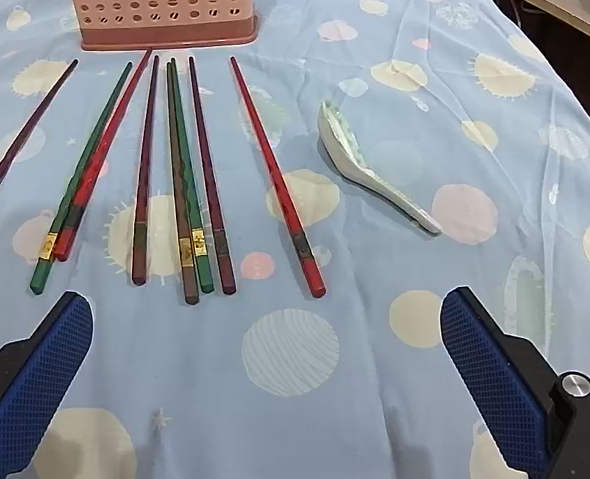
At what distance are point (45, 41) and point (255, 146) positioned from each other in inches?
11.96

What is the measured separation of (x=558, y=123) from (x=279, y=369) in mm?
304

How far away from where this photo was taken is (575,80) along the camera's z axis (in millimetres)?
607

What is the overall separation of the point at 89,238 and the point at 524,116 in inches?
13.63

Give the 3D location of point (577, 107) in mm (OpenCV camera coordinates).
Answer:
(264, -110, 324)

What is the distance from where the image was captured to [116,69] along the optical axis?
356 millimetres

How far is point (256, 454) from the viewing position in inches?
7.06

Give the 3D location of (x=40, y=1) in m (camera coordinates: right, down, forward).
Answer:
(-0.336, -0.305, 0.435)

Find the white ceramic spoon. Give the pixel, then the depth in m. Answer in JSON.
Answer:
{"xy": [352, 162], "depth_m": 0.279}

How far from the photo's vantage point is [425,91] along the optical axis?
34.0 centimetres

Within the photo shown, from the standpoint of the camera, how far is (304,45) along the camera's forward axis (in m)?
0.38

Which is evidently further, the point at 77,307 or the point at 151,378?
the point at 151,378

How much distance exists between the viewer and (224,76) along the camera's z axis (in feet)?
1.15

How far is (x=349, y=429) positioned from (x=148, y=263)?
0.463 ft

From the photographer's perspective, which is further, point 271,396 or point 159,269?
point 159,269

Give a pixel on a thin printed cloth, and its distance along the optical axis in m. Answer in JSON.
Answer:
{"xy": [334, 404], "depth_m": 0.195}

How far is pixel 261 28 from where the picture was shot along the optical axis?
15.88 inches

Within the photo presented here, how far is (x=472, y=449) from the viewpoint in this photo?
17.9cm

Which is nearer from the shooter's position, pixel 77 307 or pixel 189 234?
pixel 77 307
